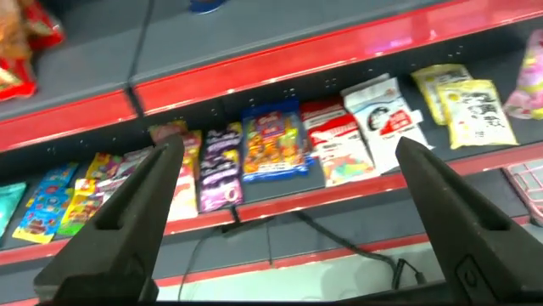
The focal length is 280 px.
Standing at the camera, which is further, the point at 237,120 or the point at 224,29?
the point at 237,120

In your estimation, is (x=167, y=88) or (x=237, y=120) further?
(x=237, y=120)

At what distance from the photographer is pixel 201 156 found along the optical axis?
79.4 centimetres

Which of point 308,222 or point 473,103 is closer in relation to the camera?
point 473,103

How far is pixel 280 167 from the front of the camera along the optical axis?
68.8 centimetres

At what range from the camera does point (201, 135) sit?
0.839 m

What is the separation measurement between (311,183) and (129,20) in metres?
0.496

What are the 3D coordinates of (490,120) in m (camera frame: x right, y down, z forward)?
(0.519, -0.091, 0.647)

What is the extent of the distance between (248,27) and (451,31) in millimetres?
244

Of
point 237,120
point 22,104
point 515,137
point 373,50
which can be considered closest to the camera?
point 373,50

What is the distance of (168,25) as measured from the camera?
0.418 metres

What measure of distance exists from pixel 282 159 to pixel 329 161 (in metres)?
0.117

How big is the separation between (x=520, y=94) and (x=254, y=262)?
0.901 m

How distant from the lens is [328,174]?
2.216 ft

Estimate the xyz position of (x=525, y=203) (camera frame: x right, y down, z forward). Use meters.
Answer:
(0.857, 0.149, 0.925)

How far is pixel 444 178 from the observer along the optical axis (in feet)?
0.318

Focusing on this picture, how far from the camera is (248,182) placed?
71.3 cm

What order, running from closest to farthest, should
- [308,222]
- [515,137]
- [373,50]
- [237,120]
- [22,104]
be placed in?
1. [373,50]
2. [22,104]
3. [515,137]
4. [237,120]
5. [308,222]

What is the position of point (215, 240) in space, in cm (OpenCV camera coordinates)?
(-21.3, 31.8, 107.9)

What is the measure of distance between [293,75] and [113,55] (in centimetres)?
27.4

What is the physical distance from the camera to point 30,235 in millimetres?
746

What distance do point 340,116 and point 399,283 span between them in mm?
635

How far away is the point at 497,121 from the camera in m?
0.645
